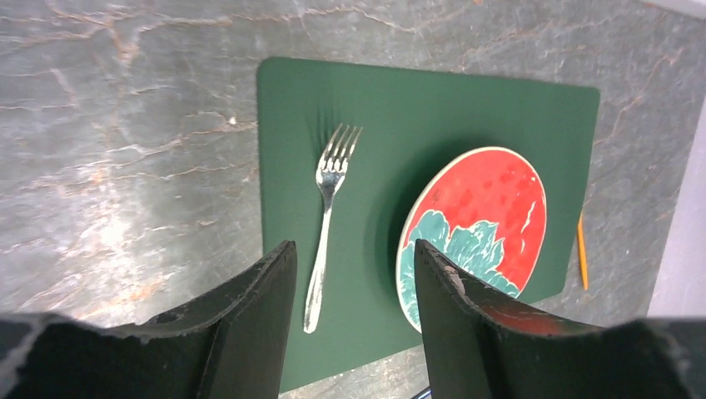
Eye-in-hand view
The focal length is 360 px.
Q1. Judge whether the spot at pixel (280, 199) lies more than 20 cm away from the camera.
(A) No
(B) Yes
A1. B

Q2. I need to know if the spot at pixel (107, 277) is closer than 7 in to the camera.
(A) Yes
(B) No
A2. B

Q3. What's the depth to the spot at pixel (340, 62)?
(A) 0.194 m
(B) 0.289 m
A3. B

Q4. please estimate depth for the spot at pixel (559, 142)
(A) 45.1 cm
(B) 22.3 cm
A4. A

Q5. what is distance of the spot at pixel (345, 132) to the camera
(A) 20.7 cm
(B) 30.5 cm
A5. B

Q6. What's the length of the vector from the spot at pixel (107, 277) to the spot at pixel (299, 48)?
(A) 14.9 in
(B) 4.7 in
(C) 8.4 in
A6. C

